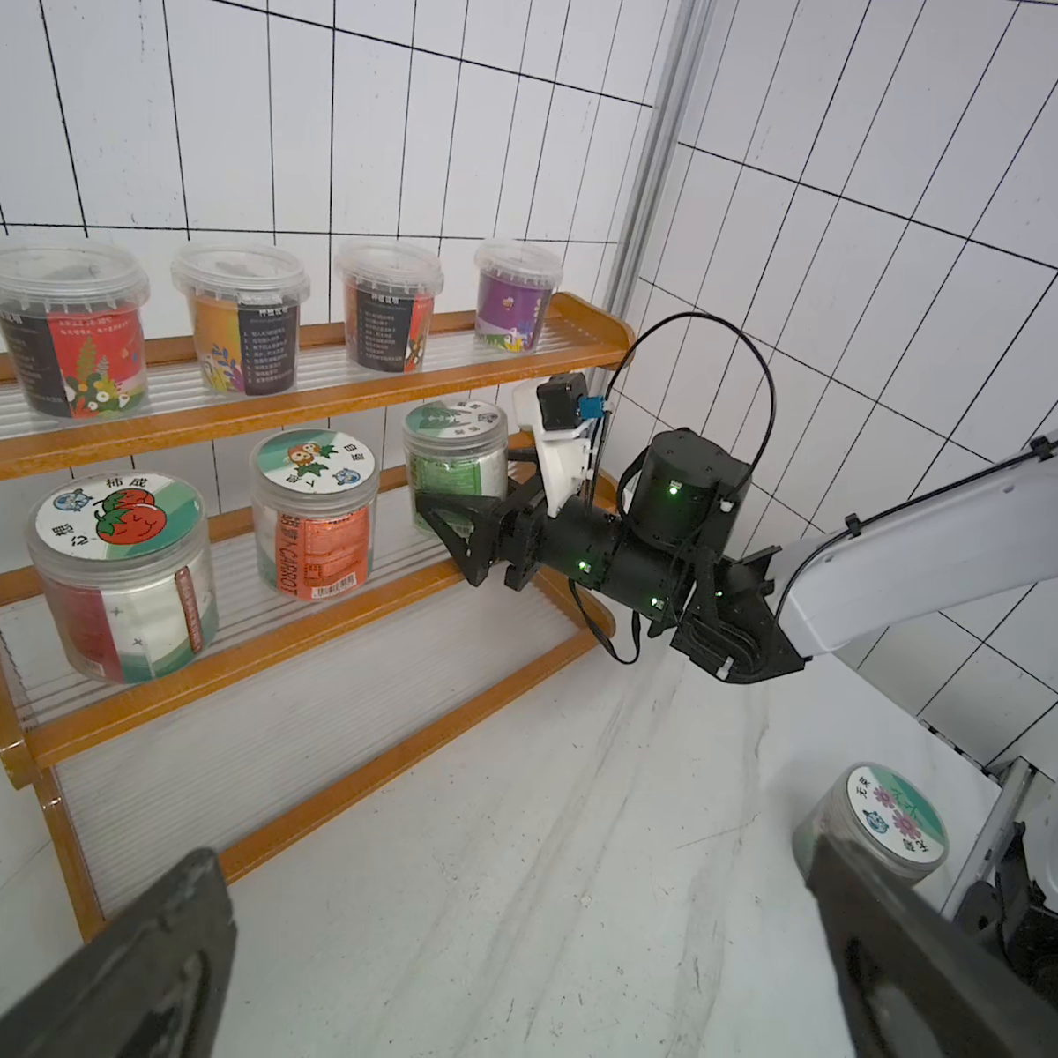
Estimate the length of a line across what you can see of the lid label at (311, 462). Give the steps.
Real size ≈ 7.3 cm
Edge pixels: (257, 462), (375, 462)
Apparent size = 375 - 257 = 118 px
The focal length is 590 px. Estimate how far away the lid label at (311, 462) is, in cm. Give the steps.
Distance = focal length * real size / apparent size = 590 * 7.3 / 118 = 36.5 cm
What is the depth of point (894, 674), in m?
0.744
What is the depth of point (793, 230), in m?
0.713
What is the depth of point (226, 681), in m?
0.353
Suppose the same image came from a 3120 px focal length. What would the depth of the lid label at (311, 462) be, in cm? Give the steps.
Distance = focal length * real size / apparent size = 3120 * 7.3 / 118 = 193.0 cm
